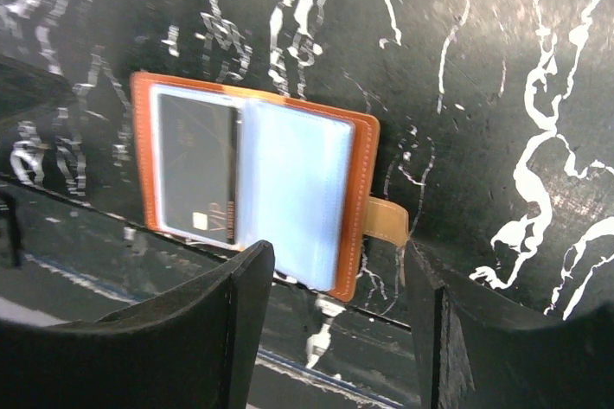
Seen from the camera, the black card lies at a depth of 21.5 cm.
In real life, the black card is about 8.4 cm long.
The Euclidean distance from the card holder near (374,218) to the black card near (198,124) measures 11.5 cm.
